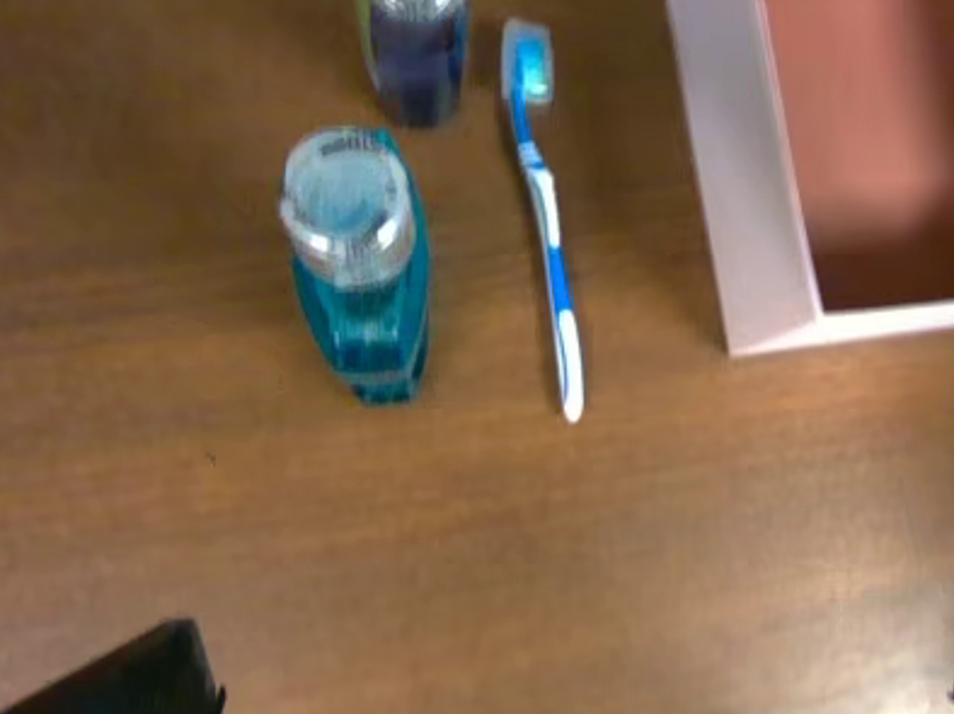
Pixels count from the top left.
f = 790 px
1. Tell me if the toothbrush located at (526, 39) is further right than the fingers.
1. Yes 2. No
2
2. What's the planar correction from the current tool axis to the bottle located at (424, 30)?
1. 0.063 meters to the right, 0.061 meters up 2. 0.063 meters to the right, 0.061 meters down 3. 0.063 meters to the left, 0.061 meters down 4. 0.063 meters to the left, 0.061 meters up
4
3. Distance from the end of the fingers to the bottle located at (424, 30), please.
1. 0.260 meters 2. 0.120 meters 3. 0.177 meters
1
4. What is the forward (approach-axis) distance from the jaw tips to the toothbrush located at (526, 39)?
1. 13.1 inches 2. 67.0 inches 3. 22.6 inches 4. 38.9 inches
1
